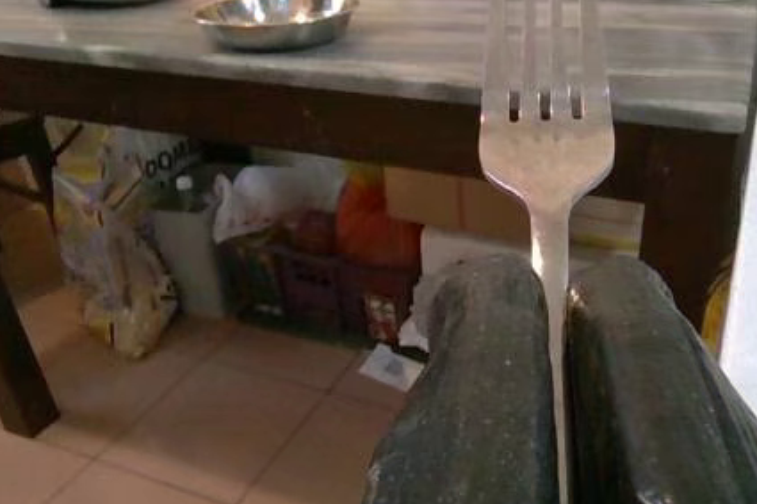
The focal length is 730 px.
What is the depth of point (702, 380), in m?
0.067
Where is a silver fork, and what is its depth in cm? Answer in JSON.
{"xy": [547, 155], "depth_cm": 12.4}
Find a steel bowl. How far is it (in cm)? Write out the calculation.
Position in the image: (301, 29)
Endpoints: (202, 25), (350, 16)
Size in the image = √((350 - 202)² + (25 - 16)²) = 148 px
Actual size ≈ 13.1 cm
Distance from the camera = focal length · actual size / size in the image = 730 · 13.1 / 148 = 64.6 cm
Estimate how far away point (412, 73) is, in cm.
58.5
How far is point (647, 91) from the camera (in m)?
0.543
